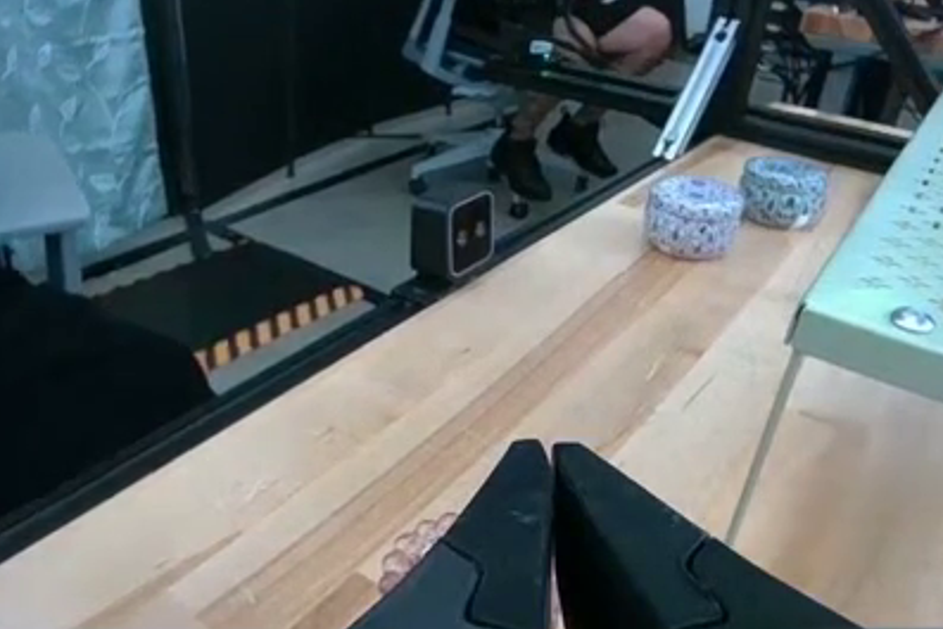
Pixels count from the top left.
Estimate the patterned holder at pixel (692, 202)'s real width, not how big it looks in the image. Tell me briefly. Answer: That'd be about 59 millimetres.
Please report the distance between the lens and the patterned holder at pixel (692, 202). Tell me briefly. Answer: I'd say 492 millimetres.
